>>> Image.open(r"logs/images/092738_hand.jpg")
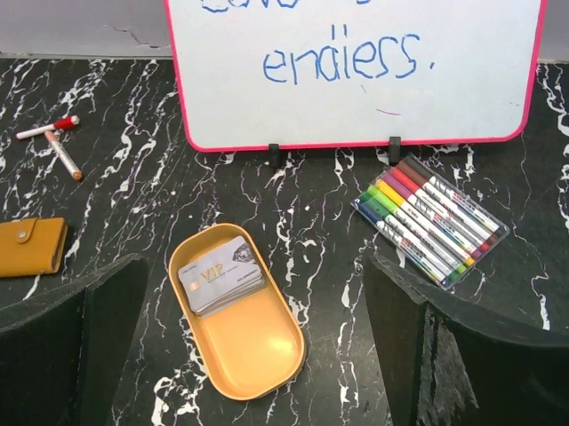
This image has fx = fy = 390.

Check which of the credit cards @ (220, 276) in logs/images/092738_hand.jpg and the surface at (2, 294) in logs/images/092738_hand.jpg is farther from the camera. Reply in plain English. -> From the camera's viewpoint, the farther of the credit cards @ (220, 276) in logs/images/092738_hand.jpg and the surface at (2, 294) in logs/images/092738_hand.jpg is the surface at (2, 294) in logs/images/092738_hand.jpg.
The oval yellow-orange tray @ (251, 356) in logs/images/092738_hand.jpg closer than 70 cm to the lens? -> yes
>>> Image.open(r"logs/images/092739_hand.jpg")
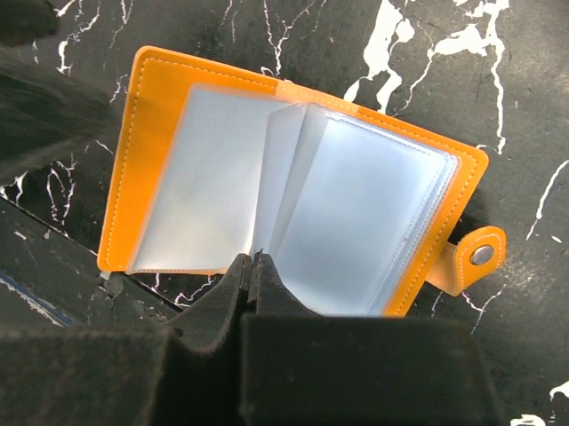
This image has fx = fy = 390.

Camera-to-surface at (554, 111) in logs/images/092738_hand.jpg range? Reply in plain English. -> Looking through the camera, the surface at (554, 111) in logs/images/092738_hand.jpg is about 49.8 cm away.
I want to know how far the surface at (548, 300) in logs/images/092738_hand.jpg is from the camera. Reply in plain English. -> In camera coordinates, the surface at (548, 300) in logs/images/092738_hand.jpg has a depth of 40.1 cm.
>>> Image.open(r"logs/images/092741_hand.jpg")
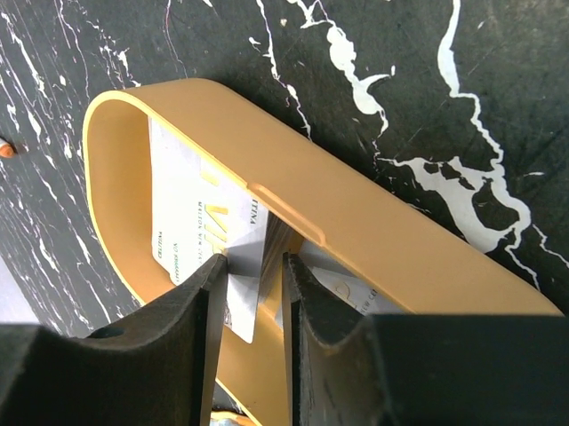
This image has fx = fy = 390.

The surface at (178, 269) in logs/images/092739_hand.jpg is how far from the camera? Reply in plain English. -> The surface at (178, 269) in logs/images/092739_hand.jpg sits 18.8 cm from the camera.
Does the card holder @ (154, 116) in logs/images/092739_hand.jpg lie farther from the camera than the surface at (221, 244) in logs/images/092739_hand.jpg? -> no
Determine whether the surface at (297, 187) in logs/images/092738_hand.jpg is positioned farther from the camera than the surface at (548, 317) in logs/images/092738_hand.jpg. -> yes
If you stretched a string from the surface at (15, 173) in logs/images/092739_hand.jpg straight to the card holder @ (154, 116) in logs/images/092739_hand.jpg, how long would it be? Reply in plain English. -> The real-world distance between the surface at (15, 173) in logs/images/092739_hand.jpg and the card holder @ (154, 116) in logs/images/092739_hand.jpg is approximately 5.7 cm.
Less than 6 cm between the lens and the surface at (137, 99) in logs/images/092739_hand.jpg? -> no
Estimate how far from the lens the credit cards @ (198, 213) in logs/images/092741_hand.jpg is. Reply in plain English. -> Measured from the camera, the credit cards @ (198, 213) in logs/images/092741_hand.jpg is 14.7 cm away.
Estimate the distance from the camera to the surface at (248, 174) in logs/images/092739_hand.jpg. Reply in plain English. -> Measured from the camera, the surface at (248, 174) in logs/images/092739_hand.jpg is 17.2 cm away.
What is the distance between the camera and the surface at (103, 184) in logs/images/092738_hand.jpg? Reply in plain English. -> The surface at (103, 184) in logs/images/092738_hand.jpg sits 55.8 cm from the camera.
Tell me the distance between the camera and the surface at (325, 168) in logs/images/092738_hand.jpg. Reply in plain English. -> The surface at (325, 168) in logs/images/092738_hand.jpg lies at roughly 51.3 cm from the camera.
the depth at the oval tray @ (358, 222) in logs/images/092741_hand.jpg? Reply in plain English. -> The oval tray @ (358, 222) in logs/images/092741_hand.jpg lies at roughly 10.0 cm from the camera.
